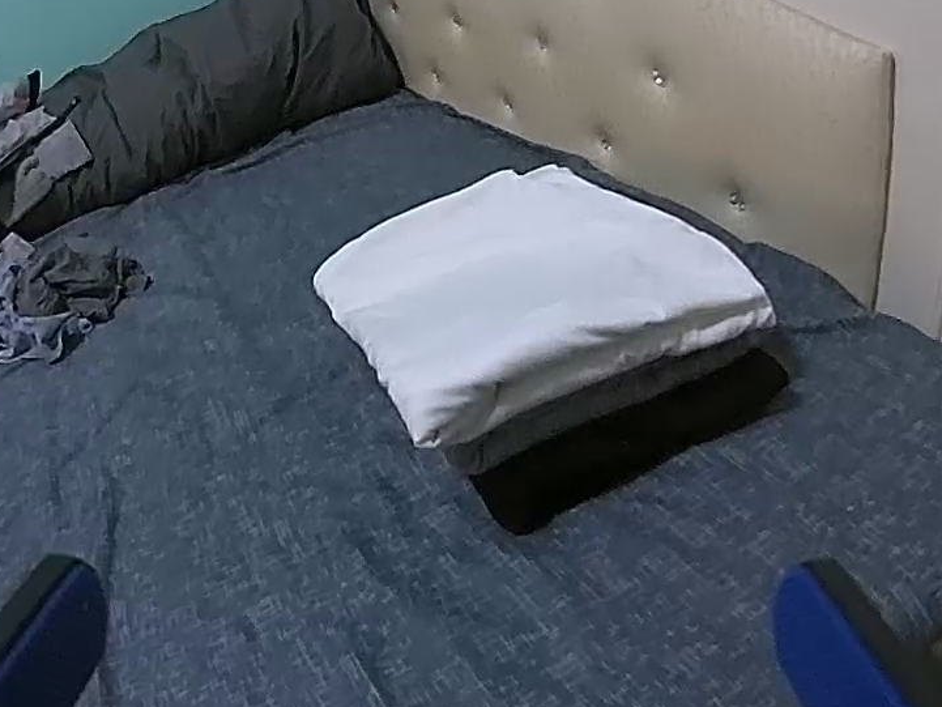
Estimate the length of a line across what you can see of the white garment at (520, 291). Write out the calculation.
Physical size ≈ 23.9 cm
Opposite edges: (363, 351), (692, 227)
Size in the image = √((692 - 363)² + (351 - 227)²) = 352 px
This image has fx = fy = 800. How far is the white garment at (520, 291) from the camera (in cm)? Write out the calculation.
Distance = focal length × physical size / size in the image = 800 × 23.9 / 352 = 54.3 cm
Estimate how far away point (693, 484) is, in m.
0.484
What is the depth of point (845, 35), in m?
0.508
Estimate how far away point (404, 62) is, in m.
1.206
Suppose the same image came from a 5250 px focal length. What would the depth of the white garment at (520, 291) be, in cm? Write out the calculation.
Distance = focal length × physical size / size in the image = 5250 × 23.9 / 352 = 356.5 cm
